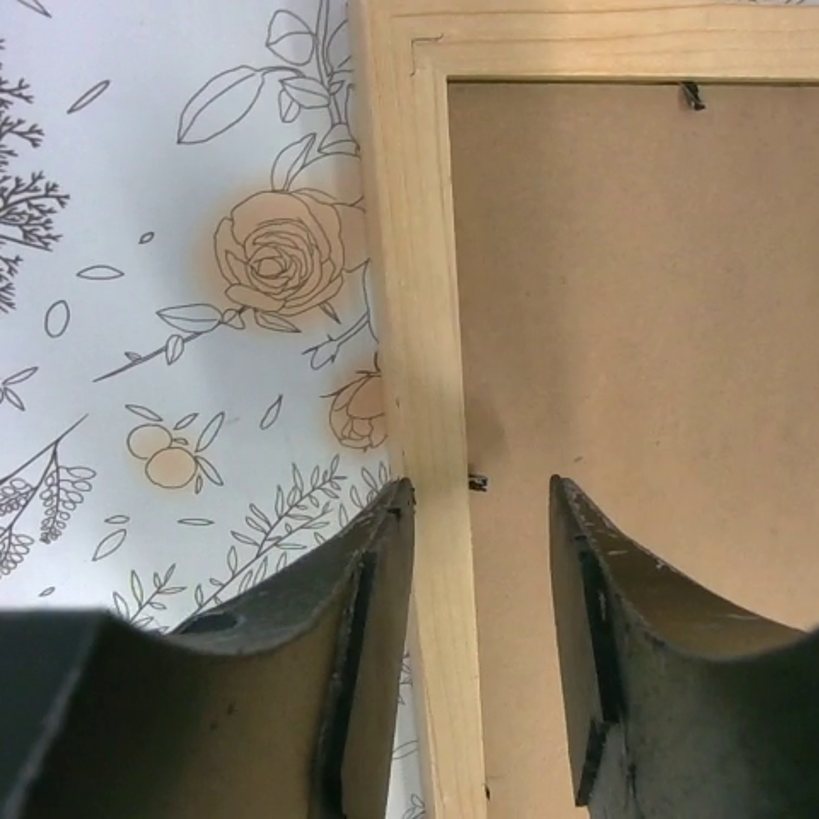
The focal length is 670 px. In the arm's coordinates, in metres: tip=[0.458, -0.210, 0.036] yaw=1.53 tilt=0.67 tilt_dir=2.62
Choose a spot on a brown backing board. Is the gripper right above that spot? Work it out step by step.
Brown backing board: pixel (743, 311)
Spot straight below the gripper: (465, 483)
Gap right in the image ≈ 0.083 m
Gap up in the image ≈ 0.035 m
Image right, in the arm's axes = (cos(yaw), sin(yaw)) = (cos(1.53), sin(1.53)) = (0.041, 0.999)
Image up, in the arm's axes = (-sin(yaw), cos(yaw)) = (-0.999, 0.041)
Move = gap right · image right + gap up · image up = 0.083 · (0.041, 0.999) + 0.035 · (-0.999, 0.041) = (-0.032, 0.084) m
Target = tip + move = (0.458, -0.210) + (-0.032, 0.084) = (0.426, -0.126) m
Distance to move = √((-0.032)² + 0.084²) = 0.090 m
Lined up (within 0.02 m)? 0.090 ≥ 0.02, so no
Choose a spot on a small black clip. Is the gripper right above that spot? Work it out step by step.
Small black clip: pixel (690, 89)
Spot straight below the gripper: (465, 483)
Gap right in the image ≈ 0.059 m
Gap up in the image ≈ 0.089 m
Image right, in the arm's axes = (cos(yaw), sin(yaw)) = (cos(1.53), sin(1.53)) = (0.041, 0.999)
Image up, in the arm's axes = (-sin(yaw), cos(yaw)) = (-0.999, 0.041)
Move = gap right · image right + gap up · image up = 0.059 · (0.041, 0.999) + 0.089 · (-0.999, 0.041) = (-0.086, 0.063) m
Target = tip + move = (0.458, -0.210) + (-0.086, 0.063) = (0.372, -0.147) m
Distance to move = √((-0.086)² + 0.063²) = 0.107 m
Lined up (within 0.02 m)? 0.107 ≥ 0.02, so no
